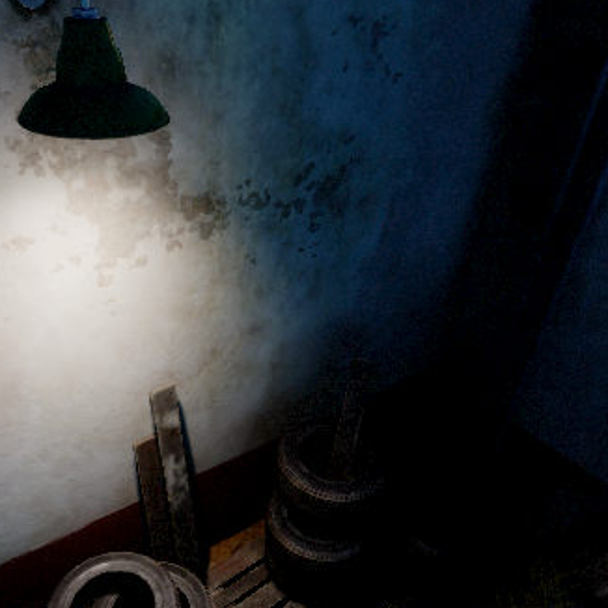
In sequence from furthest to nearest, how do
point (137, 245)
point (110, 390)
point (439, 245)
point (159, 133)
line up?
point (439, 245), point (110, 390), point (137, 245), point (159, 133)

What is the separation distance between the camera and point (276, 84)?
111 inches

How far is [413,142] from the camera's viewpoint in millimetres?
3610

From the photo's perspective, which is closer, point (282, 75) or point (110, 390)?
point (282, 75)

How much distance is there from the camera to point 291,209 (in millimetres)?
3244

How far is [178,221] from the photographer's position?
2.81 meters

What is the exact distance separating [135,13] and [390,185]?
73.0 inches

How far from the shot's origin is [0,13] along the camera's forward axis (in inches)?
77.5

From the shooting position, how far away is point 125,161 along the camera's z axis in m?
2.50

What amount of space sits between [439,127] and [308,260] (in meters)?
1.11

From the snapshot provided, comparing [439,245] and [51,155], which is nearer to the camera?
[51,155]

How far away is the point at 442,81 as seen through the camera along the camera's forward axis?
11.6 feet

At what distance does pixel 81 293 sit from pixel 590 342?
3205 millimetres

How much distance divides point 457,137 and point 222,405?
2201mm

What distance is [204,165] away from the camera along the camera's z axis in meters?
2.76

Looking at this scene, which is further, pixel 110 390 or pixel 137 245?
pixel 110 390

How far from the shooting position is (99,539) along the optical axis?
3505mm

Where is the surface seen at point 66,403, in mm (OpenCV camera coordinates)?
(-1205, 502, 2874)

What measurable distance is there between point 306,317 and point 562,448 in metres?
2.16

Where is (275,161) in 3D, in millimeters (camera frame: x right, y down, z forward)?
(-160, -710, 3018)

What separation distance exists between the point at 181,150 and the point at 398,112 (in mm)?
1352

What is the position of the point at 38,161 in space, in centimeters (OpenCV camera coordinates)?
(-105, -56, 226)

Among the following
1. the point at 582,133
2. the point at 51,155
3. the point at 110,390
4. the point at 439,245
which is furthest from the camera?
the point at 439,245
